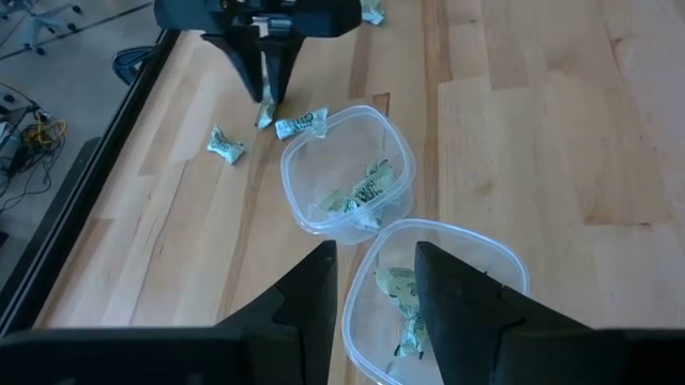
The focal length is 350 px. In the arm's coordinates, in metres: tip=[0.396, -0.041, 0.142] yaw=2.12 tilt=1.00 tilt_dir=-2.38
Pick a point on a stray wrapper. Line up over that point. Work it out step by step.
Stray wrapper: pixel (219, 145)
Spot straight below the gripper: (429, 345)
Offset right in the picture ≈ -0.186 m
Offset up in the picture ≈ 0.204 m
Picture right, in the arm's axes = (cos(yaw), sin(yaw)) = (cos(2.12), sin(2.12)) = (-0.522, 0.853)
Picture up, in the arm's axes = (-sin(yaw), cos(yaw)) = (-0.853, -0.522)
Move = offset right · picture right + offset up · picture up = -0.186 · (-0.522, 0.853) + 0.204 · (-0.853, -0.522) = (-0.077, -0.265) m
Target = tip + move = (0.396, -0.041) + (-0.077, -0.265) = (0.319, -0.306) m
Distance to move = √((-0.077)² + (-0.265)²) = 0.276 m
Already lined up (within 0.02 m)? 0.276 ≥ 0.02, so no
